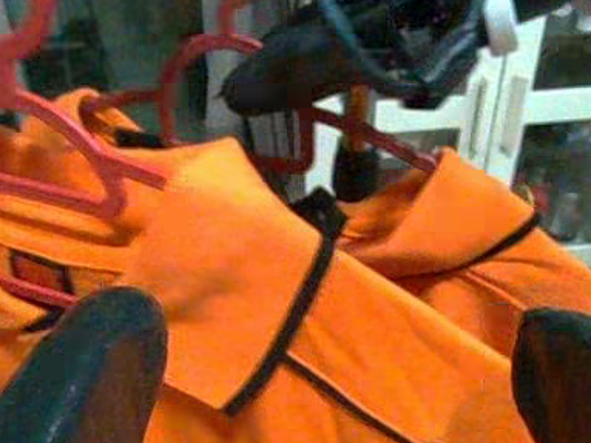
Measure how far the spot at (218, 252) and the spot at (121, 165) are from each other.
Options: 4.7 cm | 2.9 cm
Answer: 4.7 cm
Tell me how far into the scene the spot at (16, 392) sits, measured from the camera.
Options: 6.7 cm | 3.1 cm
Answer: 6.7 cm
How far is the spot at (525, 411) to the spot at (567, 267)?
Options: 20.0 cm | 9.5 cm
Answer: 20.0 cm
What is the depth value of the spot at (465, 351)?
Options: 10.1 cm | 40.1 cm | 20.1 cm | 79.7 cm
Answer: 20.1 cm
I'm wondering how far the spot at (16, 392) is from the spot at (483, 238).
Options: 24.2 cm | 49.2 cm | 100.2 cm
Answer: 24.2 cm
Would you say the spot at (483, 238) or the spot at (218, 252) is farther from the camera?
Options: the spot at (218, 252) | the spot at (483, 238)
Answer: the spot at (483, 238)
